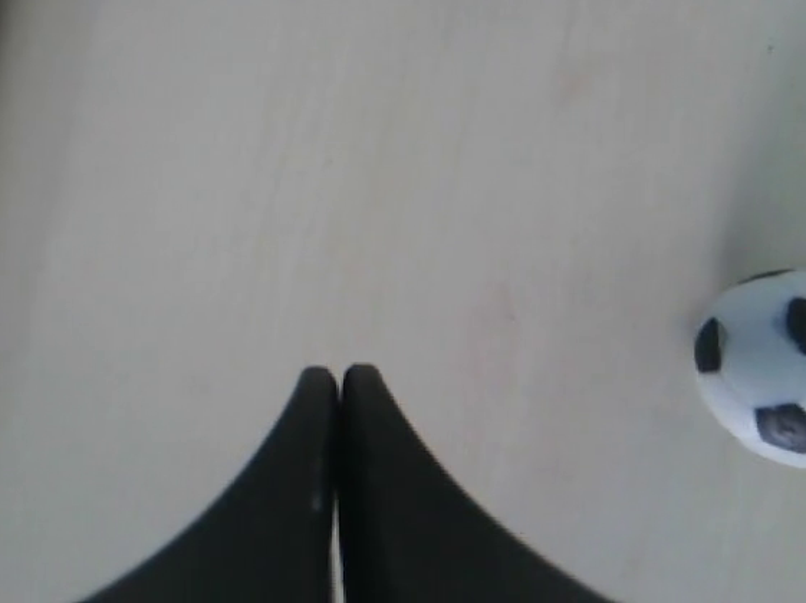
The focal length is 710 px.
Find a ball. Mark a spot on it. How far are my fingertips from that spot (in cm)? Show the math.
Where the fingertips would meet: pixel (342, 416), depth ≈ 12.0 cm
Ball: pixel (752, 338), depth ≈ 12.2 cm
Forward = object depth - fingertip depth = 12.2 - 12.0 = 0.2 cm
Right of the fingertips ≈ 7.0 cm
Down from the fingertips ≈ -1.3 cm
Distance = √(forward² + right² + down²) = √(0.2² + 7.0² + (-1.3)²) = 7.1 cm
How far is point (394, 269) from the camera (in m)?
0.154
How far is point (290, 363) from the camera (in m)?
0.161
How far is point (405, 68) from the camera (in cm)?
14.6
